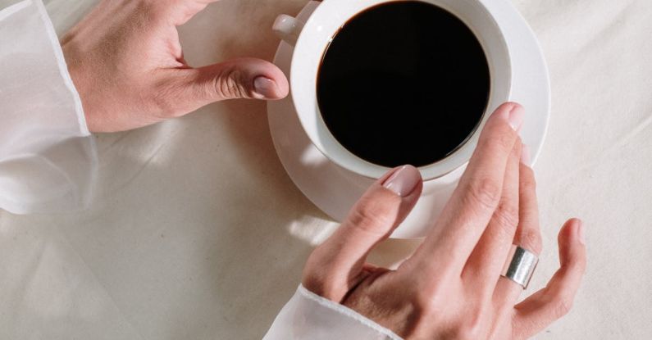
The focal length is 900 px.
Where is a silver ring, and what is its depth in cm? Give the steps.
Location: (520, 265)
Edges: (518, 283), (522, 247)
Size in the image = sqrt((522 - 518)^2 + (283 - 247)^2) = 36 px
Actual size ≈ 1.7 cm
Depth = focal length * actual size / size in the image = 900 * 1.7 / 36 = 42.5 cm
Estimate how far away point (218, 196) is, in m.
0.487
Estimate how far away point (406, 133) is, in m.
0.441
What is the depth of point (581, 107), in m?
0.472
